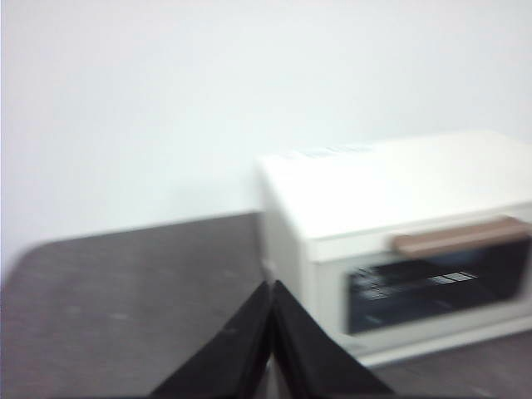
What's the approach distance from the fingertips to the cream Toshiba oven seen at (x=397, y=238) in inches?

Estimated 8.1 in.

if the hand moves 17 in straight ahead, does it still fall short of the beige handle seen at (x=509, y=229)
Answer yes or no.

No.

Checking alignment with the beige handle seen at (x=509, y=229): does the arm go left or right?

Should be right.

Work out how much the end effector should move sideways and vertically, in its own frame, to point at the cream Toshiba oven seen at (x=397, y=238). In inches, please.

Go 4.4 in to the right and 3.3 in down.

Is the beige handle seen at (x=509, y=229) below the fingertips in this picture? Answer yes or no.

No.

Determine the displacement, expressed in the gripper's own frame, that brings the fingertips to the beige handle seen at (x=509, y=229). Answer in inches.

The TCP reaches the beige handle seen at (x=509, y=229) after a tool-frame translation of 8.5 in to the right, 3.0 in down and 8.4 in forward.

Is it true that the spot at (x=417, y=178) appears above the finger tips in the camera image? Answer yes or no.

Yes.

